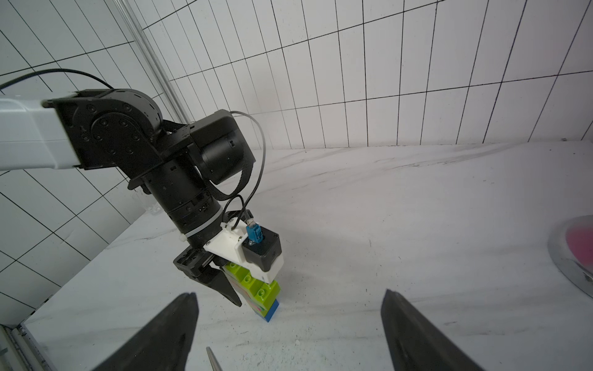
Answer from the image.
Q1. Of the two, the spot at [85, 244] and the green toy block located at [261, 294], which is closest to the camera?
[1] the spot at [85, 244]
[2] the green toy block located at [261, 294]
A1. 2

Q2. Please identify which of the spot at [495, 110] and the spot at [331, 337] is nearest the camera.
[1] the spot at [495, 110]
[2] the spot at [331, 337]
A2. 2

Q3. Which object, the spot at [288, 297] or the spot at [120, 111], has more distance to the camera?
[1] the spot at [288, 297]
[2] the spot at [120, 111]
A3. 1

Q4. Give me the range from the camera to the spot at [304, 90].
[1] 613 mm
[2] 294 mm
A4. 1

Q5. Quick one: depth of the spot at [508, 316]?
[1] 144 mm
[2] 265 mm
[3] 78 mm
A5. 2

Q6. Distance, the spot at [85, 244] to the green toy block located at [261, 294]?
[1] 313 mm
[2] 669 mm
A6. 2

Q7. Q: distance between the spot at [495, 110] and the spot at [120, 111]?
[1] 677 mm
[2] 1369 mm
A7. 1

